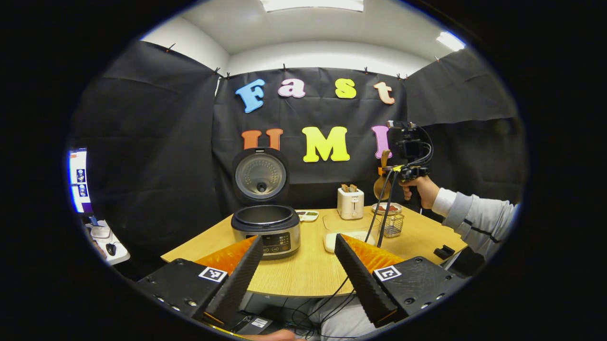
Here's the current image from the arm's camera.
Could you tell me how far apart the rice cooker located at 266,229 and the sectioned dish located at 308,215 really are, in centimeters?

46.8

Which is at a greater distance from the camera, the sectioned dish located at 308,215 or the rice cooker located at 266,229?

sectioned dish

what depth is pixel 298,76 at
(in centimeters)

106.4

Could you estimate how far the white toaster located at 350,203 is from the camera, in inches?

28.2

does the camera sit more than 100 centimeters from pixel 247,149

no

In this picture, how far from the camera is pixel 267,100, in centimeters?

106.3

